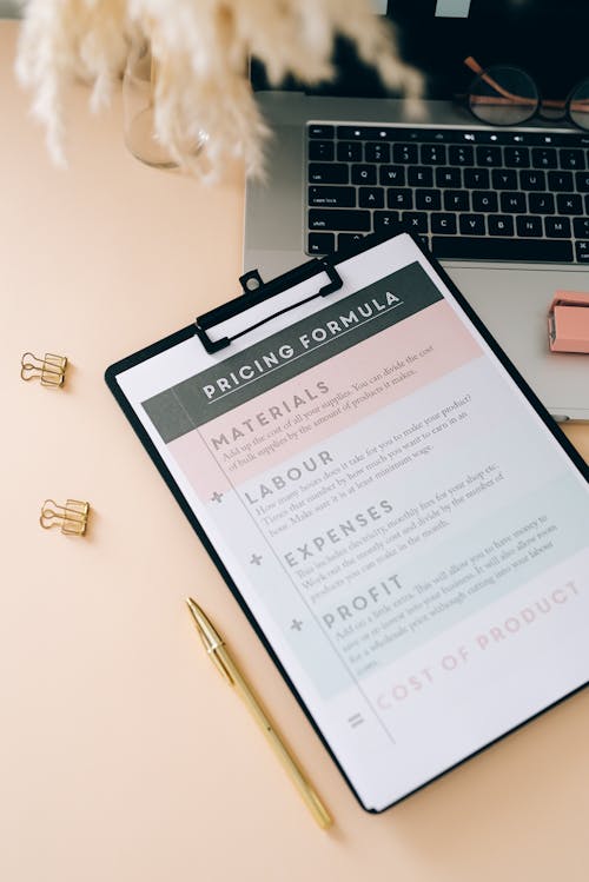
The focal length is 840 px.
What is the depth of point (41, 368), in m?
0.714
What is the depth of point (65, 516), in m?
0.680
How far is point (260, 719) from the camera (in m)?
0.635
